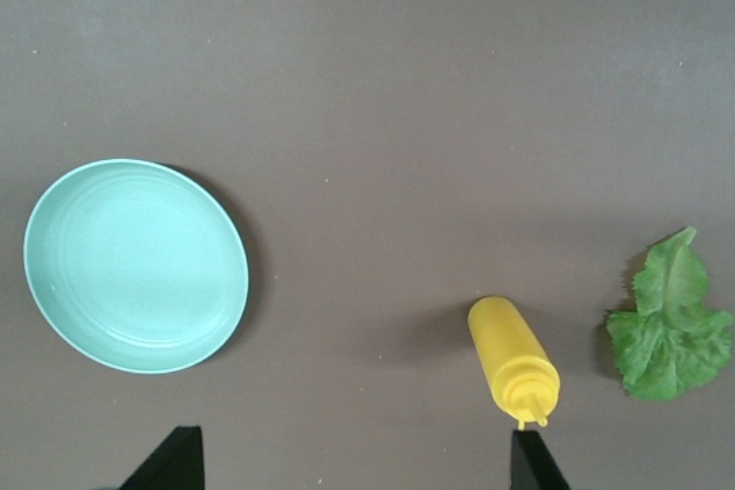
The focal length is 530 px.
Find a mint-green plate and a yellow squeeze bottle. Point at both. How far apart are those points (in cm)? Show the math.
Mint-green plate: pixel (136, 255), depth ≈ 47.9 cm
Yellow squeeze bottle: pixel (521, 373), depth ≈ 35.3 cm
Offset in the image plane ≈ 33.2 cm
Depth offset = 47.9 − 35.3 = 12.6 cm
Distance = √(offset in the image plane² + depth offset²) = √(33.2² + 12.6²) = 35.5 cm
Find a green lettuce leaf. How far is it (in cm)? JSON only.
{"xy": [671, 344], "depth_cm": 49.1}
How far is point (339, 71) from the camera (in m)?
0.44
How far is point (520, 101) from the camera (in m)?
0.45
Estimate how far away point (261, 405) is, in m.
0.52
